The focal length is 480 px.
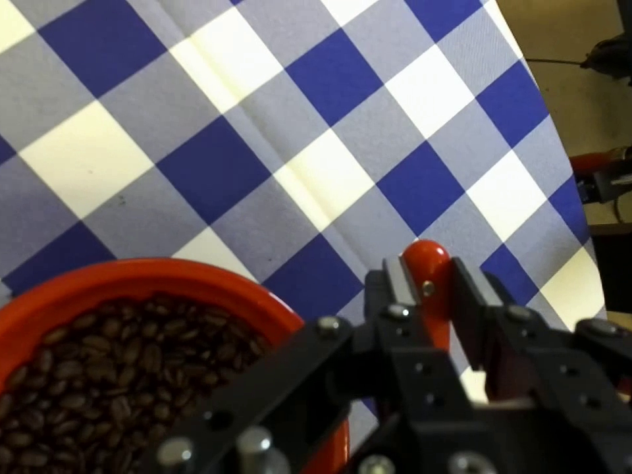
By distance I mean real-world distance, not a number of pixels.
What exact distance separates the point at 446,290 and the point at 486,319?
0.032 meters

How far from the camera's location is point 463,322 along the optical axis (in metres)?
0.144

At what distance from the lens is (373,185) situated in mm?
279

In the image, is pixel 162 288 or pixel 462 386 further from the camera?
pixel 162 288

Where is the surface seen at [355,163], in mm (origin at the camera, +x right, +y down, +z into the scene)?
(23, -42, 277)

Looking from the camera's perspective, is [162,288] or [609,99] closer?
[162,288]

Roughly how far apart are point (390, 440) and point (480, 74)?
0.271 meters

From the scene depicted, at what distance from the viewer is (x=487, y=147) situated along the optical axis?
300 millimetres

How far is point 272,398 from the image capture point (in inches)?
3.68

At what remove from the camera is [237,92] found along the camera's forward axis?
0.262 metres

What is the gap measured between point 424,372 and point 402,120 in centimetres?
21.5

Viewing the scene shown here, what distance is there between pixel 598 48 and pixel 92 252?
47.9cm

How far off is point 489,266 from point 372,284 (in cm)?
16.7

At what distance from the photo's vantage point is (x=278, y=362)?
0.344 feet

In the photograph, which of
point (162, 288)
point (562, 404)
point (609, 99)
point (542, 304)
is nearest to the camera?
point (562, 404)

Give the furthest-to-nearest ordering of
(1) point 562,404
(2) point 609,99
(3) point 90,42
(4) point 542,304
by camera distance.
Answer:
1. (2) point 609,99
2. (4) point 542,304
3. (3) point 90,42
4. (1) point 562,404

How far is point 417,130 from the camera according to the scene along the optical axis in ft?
0.945

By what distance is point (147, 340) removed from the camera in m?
0.230

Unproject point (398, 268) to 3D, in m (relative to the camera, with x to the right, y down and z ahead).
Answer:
(0.027, 0.010, 0.159)

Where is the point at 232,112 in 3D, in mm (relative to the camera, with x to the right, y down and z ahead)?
(-44, -66, 261)

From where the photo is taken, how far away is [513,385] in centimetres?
10.8

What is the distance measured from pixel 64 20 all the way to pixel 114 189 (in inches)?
3.37

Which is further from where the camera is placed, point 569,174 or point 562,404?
point 569,174
